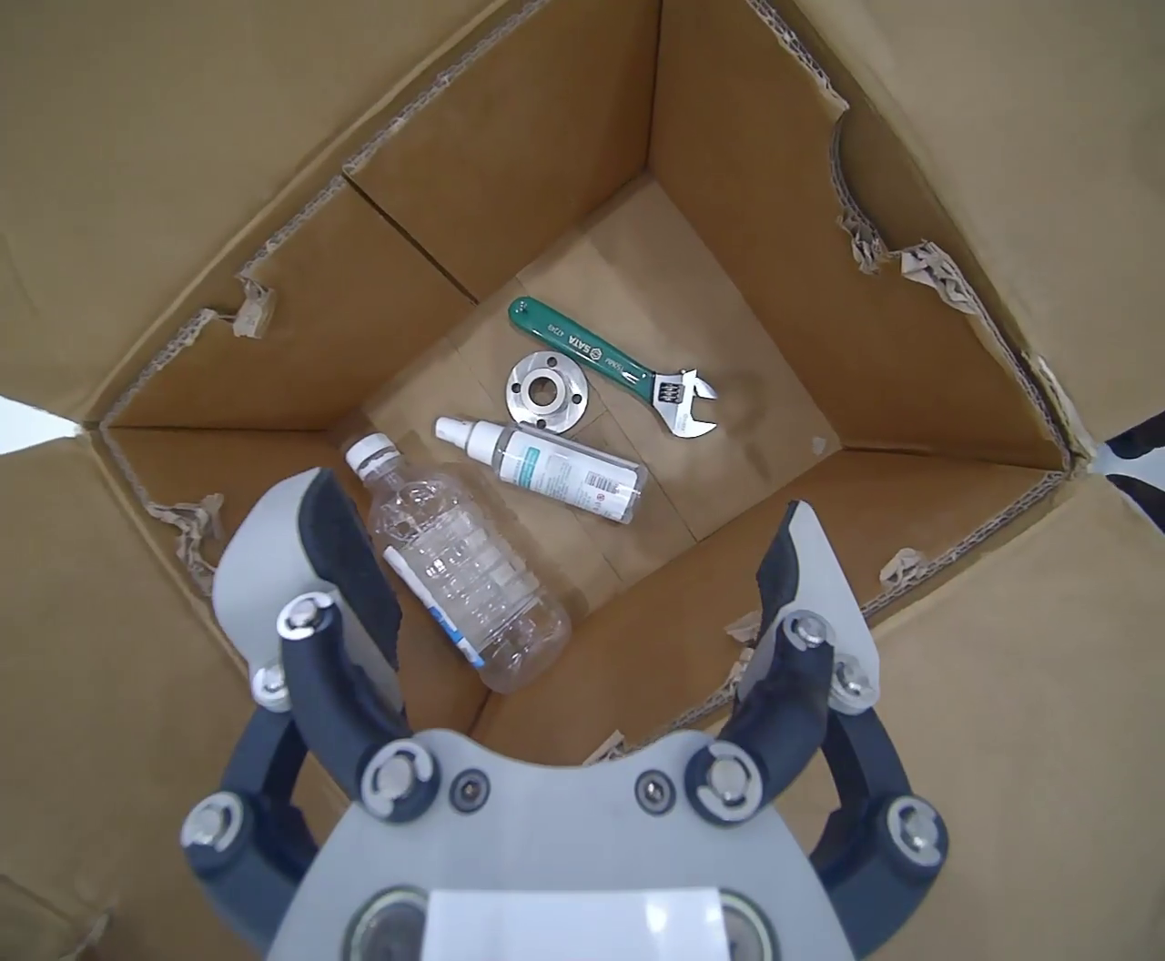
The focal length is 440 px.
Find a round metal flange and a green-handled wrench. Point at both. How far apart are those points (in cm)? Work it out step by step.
Round metal flange: at (546, 391), depth: about 30.3 cm
Green-handled wrench: at (618, 362), depth: about 28.6 cm
Gap across the image: about 5.0 cm
Depth gap = 30.3 - 28.6 = 1.7 cm
Total distance = sqrt(gap across the image^2 + depth gap^2) = sqrt(5.0^2 + 1.7^2) = 5.3 cm
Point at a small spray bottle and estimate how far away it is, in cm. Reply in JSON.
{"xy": [546, 468], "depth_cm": 27.0}
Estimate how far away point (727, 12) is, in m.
0.138
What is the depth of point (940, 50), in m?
0.116
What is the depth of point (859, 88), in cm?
12.4
